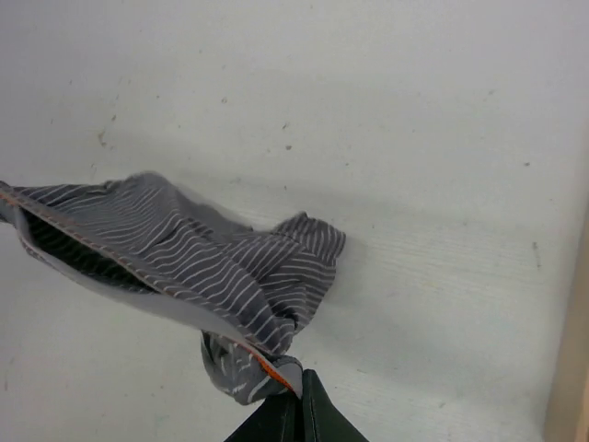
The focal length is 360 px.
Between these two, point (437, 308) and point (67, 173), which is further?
point (67, 173)

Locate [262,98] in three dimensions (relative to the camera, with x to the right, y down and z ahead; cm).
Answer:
(-4.2, -13.7, 38.5)

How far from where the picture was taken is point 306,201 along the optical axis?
1.258 feet

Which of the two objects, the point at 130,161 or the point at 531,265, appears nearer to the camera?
the point at 531,265

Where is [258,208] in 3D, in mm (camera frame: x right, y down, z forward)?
(-48, -20, 397)

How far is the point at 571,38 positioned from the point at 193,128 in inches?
14.71

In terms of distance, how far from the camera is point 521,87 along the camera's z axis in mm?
326

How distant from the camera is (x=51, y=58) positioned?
17.56 inches

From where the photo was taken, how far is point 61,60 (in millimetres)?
443

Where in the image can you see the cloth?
(202, 253)

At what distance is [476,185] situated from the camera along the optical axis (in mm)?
342

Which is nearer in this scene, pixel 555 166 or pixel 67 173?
pixel 555 166

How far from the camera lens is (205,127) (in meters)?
0.40

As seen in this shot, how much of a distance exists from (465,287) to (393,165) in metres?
0.14

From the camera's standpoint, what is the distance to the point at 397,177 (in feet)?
1.18

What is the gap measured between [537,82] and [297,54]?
227 mm

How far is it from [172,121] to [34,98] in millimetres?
204

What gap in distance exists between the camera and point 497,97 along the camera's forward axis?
13.03 inches
